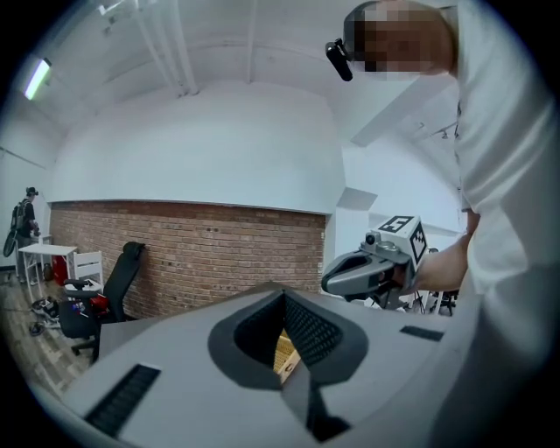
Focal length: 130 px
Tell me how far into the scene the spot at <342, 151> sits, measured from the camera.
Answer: It's roughly 1.002m from the lens.
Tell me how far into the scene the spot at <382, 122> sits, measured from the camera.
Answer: It's roughly 0.707m from the lens.
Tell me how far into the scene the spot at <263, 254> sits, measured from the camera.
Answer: It's roughly 1.169m from the lens.
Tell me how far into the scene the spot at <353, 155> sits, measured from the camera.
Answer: It's roughly 1.019m from the lens.
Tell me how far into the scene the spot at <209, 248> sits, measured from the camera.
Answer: It's roughly 1.082m from the lens.
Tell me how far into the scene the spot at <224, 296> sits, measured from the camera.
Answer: It's roughly 1.074m from the lens.
